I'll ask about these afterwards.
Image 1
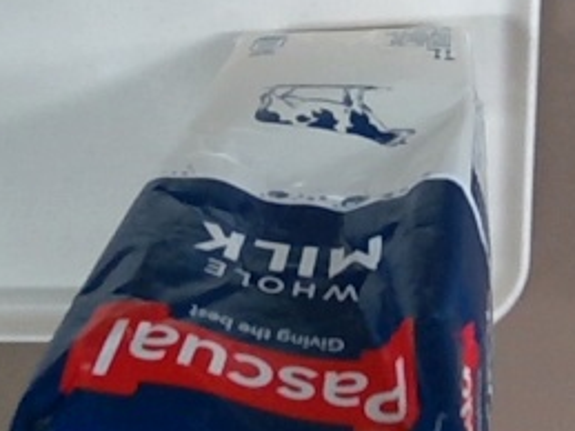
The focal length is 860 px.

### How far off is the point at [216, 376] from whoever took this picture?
0.125 m

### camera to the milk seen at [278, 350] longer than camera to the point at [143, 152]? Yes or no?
no

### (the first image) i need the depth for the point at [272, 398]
0.121 m

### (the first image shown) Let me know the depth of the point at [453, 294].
0.141 m

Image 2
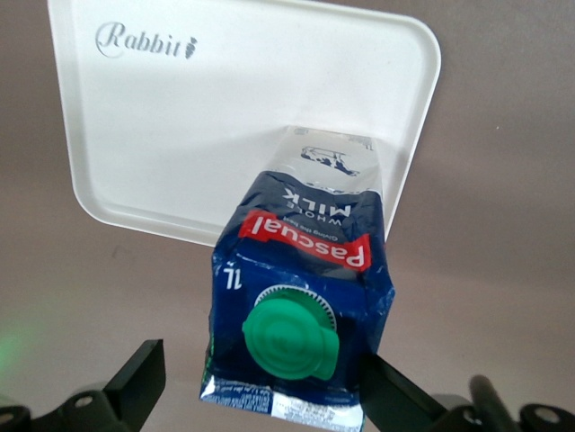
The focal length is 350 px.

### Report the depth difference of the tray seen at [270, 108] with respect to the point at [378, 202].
0.109 m

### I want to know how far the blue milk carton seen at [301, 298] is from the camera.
0.122 m

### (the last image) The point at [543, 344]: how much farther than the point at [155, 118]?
0.047 m

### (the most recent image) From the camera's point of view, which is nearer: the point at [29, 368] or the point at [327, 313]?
the point at [327, 313]

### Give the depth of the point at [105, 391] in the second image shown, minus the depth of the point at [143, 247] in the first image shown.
-0.042 m

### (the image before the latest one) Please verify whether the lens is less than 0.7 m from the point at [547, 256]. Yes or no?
yes

